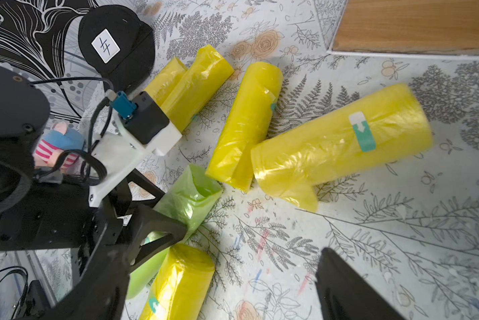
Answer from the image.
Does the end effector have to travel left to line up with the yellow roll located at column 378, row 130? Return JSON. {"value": false}
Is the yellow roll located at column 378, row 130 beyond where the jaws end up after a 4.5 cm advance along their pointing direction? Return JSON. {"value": true}
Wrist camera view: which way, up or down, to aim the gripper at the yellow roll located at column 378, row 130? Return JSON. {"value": "up"}
